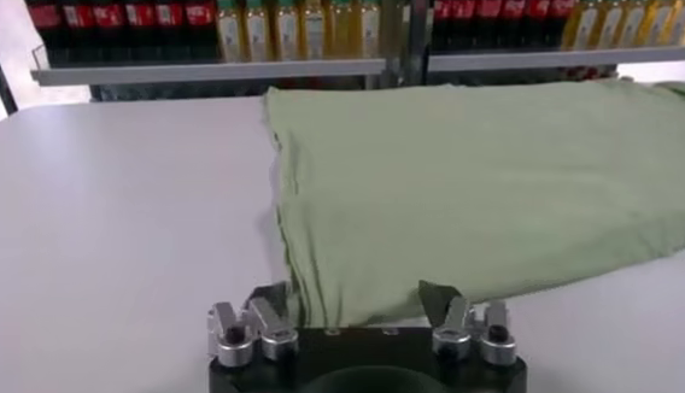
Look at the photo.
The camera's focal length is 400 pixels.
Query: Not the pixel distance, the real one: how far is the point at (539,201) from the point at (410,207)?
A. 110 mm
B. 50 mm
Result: A
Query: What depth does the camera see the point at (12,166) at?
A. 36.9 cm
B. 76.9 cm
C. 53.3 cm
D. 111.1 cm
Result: A
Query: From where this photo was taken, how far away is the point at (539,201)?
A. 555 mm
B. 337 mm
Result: B
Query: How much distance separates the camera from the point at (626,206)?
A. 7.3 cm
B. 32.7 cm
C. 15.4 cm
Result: B
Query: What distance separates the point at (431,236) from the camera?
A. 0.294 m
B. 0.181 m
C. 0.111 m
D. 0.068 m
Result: A
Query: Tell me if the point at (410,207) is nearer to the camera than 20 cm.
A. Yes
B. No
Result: B
